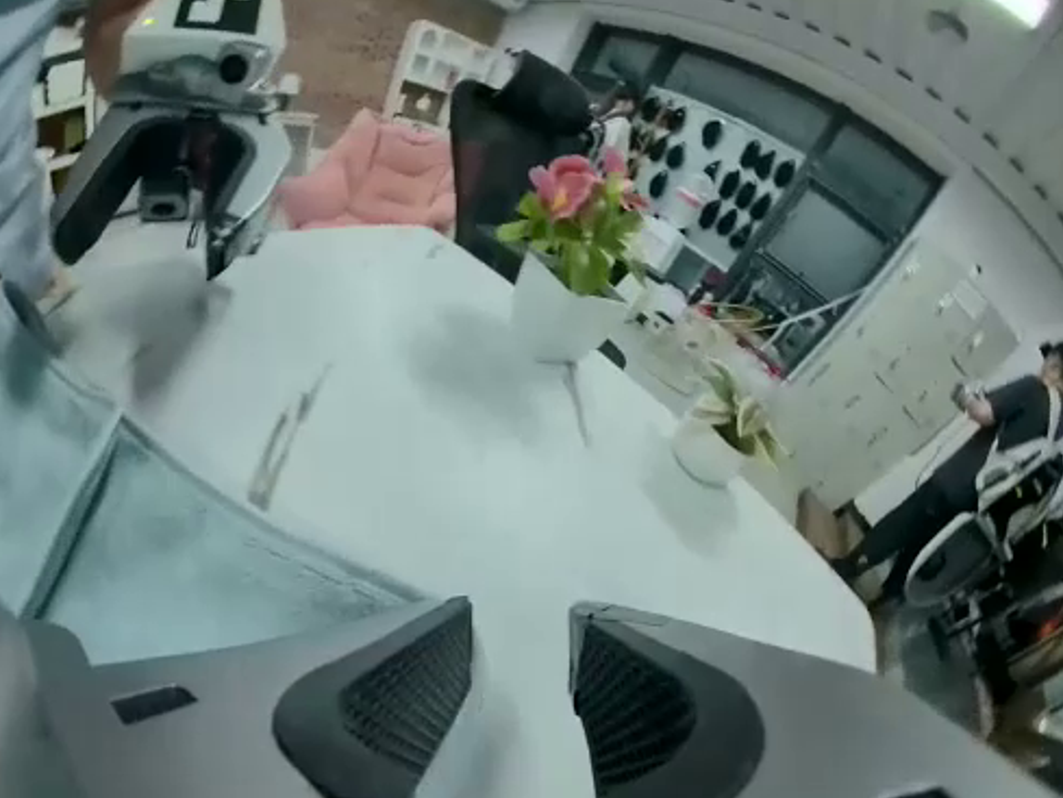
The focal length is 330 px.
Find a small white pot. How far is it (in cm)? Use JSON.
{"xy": [555, 322], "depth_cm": 22.8}
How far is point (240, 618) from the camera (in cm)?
8.9
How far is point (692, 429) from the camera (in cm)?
21.8
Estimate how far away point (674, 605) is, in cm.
15.8
